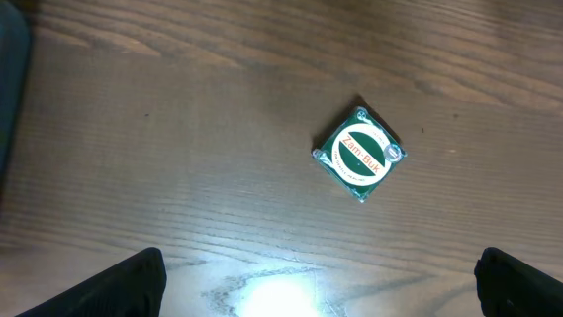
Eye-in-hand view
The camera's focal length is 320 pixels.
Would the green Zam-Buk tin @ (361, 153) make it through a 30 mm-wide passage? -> No.
